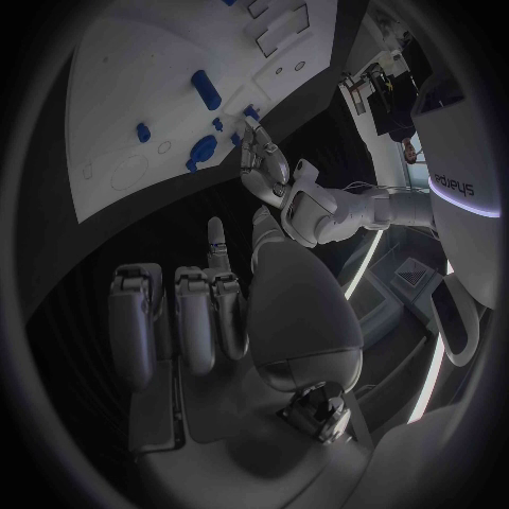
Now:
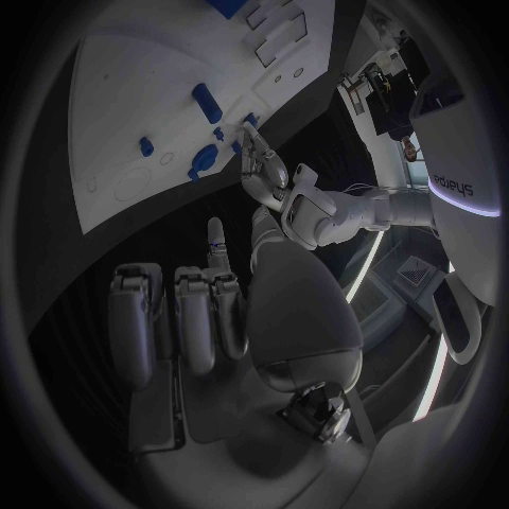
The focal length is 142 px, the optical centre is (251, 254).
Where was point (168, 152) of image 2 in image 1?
[165, 140]
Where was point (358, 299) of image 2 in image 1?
[355, 299]
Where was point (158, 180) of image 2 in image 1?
[155, 170]
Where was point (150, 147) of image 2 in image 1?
[146, 133]
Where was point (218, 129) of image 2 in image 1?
[217, 120]
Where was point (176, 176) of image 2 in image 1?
[174, 166]
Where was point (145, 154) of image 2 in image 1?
[142, 140]
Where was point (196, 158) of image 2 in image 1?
[195, 149]
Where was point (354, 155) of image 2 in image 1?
[355, 154]
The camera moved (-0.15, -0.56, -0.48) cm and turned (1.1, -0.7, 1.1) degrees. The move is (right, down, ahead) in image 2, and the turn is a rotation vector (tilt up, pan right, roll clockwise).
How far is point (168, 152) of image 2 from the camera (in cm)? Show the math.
In image 1: (165, 140)
Lens distortion: too large to triangulate
Depth by eye ≈ 17.2 cm
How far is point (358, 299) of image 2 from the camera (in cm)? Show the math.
In image 1: (355, 299)
Lens distortion: too large to triangulate
Depth by eye ≈ 191.2 cm
